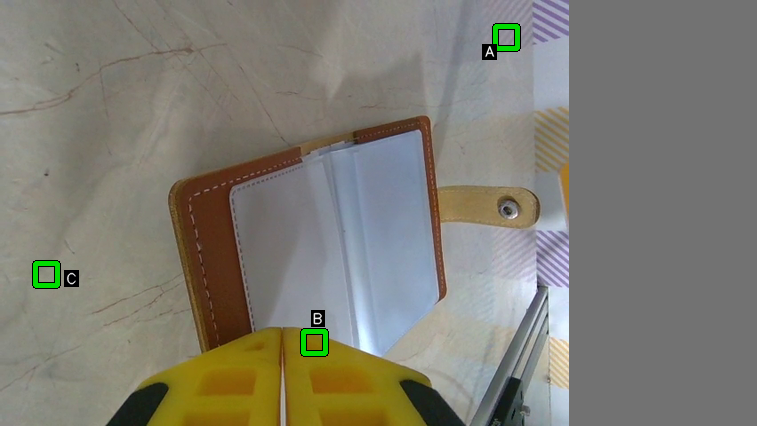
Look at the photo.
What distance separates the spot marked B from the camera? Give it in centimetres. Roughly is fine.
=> Approx. 8 cm.
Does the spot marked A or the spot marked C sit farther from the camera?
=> The spot marked A.
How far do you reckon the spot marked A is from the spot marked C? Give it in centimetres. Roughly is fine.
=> Approx. 41 cm.
